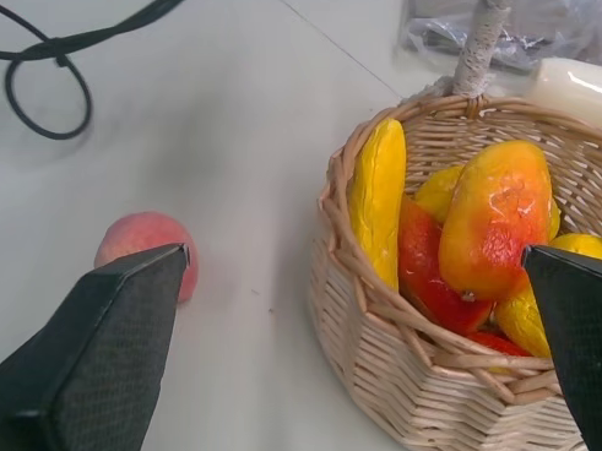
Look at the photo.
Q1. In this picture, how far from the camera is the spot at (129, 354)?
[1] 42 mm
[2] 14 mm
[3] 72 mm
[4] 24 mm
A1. 3

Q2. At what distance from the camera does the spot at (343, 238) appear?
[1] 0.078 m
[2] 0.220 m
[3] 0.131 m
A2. 2

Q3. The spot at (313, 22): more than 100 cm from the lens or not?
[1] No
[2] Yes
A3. 1

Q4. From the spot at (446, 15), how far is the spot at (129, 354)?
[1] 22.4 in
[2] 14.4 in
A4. 1

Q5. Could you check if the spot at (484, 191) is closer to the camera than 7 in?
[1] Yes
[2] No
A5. 2

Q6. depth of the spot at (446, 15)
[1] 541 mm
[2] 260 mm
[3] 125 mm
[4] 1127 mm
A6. 1

